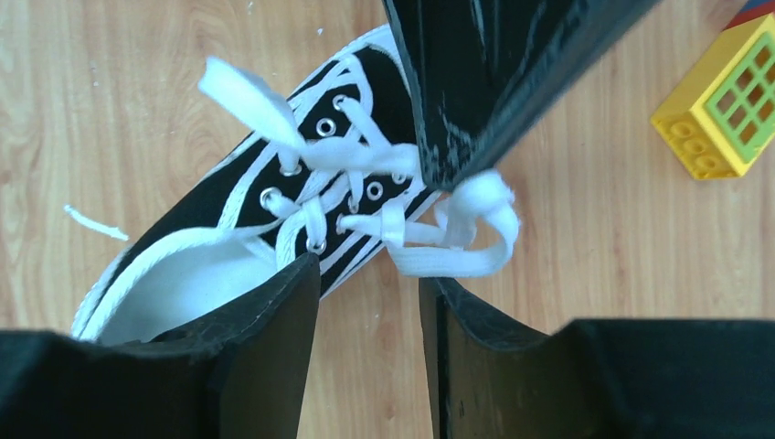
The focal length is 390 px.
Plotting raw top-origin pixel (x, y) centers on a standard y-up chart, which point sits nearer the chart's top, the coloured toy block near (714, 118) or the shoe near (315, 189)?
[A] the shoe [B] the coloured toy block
[A]
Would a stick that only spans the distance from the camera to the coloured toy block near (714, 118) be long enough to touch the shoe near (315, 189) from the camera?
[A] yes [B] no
[A]
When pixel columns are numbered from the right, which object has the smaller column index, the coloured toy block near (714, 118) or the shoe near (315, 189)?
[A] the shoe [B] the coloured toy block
[B]
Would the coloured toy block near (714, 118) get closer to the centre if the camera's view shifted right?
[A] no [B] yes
[B]
